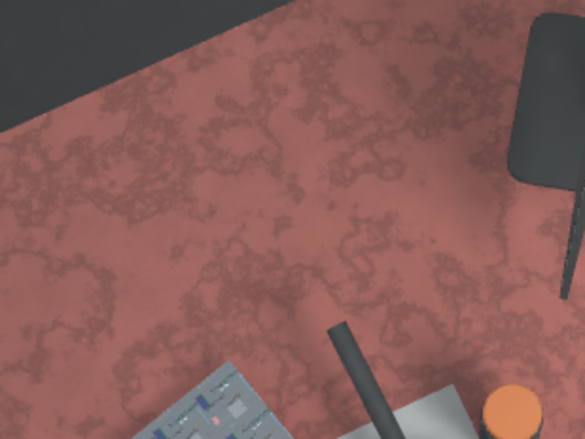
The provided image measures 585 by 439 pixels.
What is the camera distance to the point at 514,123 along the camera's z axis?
4.527 feet

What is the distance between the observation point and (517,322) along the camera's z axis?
131.1cm

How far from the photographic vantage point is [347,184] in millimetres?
1394

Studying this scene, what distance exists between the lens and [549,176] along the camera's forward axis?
1.351 meters

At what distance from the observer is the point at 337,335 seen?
1.208m

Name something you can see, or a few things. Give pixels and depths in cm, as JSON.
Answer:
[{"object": "monitor", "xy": [570, 76], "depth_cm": 138.9}, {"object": "jar", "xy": [510, 424], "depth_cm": 112.4}]
